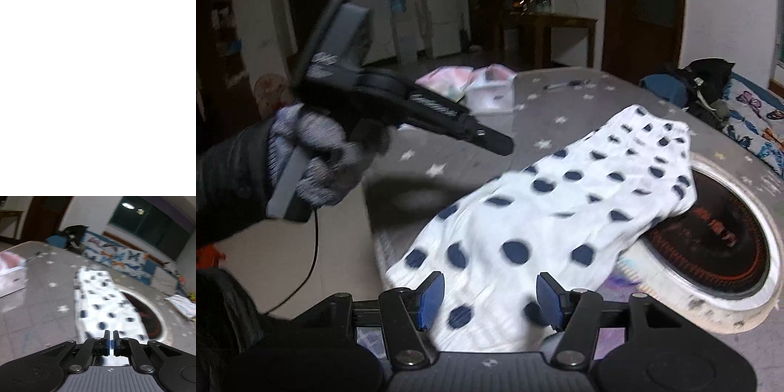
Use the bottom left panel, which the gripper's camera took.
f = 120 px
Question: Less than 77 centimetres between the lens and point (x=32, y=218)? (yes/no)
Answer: No.

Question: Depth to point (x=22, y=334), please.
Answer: 17.9 centimetres.

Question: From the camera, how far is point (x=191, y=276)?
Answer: 208.1 centimetres.

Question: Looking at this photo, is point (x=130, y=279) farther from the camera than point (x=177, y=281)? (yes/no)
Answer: No.

